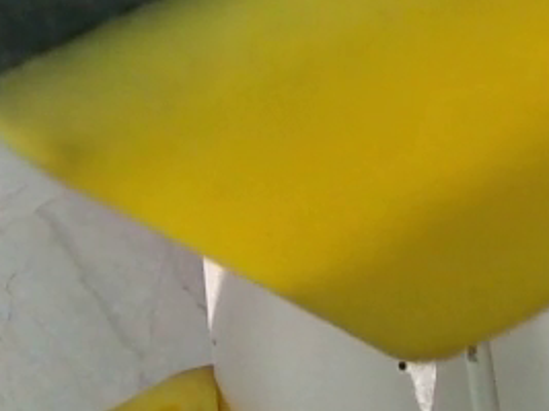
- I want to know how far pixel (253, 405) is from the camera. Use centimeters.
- About 8.7 cm.
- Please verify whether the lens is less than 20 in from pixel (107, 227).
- Yes
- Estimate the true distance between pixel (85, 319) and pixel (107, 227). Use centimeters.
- 3.4 cm
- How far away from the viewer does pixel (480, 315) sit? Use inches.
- Roughly 2.6 in from the viewpoint.
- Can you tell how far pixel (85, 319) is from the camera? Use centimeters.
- 29.8 cm from the camera.
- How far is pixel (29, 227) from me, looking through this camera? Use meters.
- It's roughly 0.307 m from the lens.
